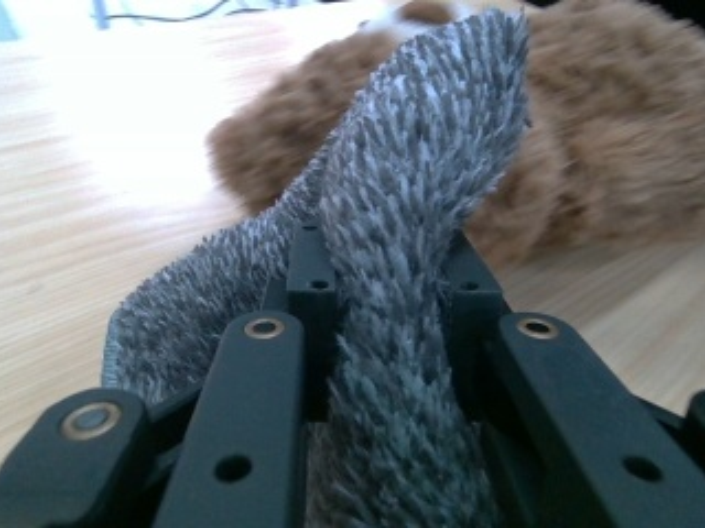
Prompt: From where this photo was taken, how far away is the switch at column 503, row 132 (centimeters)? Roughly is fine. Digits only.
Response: No switch visible

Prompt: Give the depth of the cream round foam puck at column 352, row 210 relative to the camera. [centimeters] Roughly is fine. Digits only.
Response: Not in view

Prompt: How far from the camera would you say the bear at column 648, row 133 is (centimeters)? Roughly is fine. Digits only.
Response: 20

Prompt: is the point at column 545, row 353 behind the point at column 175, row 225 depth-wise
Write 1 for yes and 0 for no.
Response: 0

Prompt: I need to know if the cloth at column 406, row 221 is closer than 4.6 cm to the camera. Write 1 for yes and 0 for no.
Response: 0

